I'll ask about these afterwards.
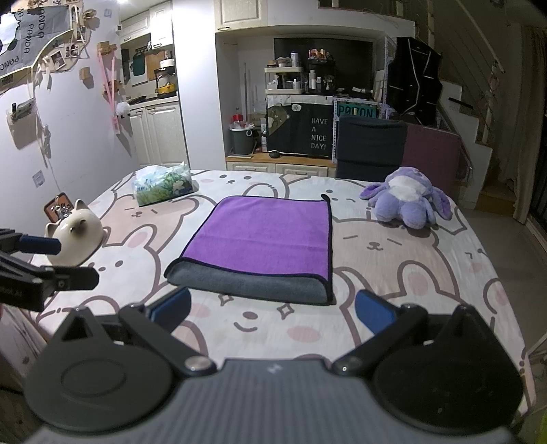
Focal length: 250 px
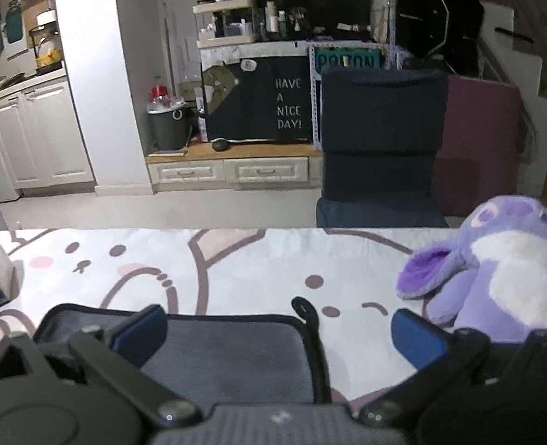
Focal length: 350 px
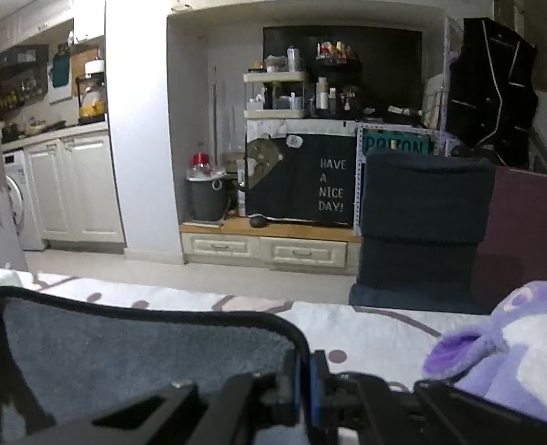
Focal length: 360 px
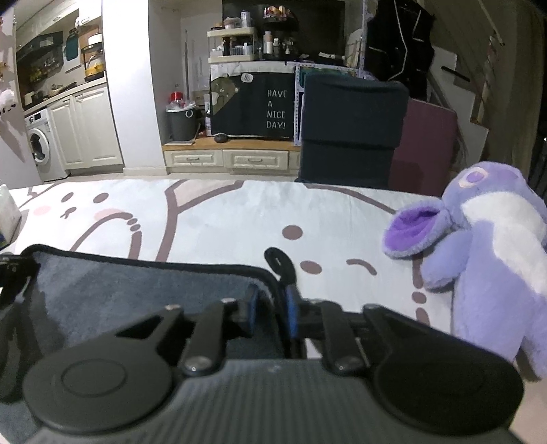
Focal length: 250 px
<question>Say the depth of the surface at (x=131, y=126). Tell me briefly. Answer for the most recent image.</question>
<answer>From the lens, the surface at (x=131, y=126) is about 168.0 centimetres away.</answer>
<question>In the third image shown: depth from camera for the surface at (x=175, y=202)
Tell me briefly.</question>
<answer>The distance from the camera to the surface at (x=175, y=202) is 211.1 centimetres.</answer>
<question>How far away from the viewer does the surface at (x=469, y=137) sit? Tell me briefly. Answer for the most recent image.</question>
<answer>The depth of the surface at (x=469, y=137) is 146.6 centimetres.</answer>
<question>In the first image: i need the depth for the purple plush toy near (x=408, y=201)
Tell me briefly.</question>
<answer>The z-distance from the camera to the purple plush toy near (x=408, y=201) is 53.5 centimetres.</answer>
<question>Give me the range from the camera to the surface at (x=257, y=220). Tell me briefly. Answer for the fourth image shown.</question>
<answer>The range from the camera to the surface at (x=257, y=220) is 25.3 centimetres.</answer>
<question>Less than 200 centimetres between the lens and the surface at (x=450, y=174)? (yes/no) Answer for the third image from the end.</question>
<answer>yes</answer>
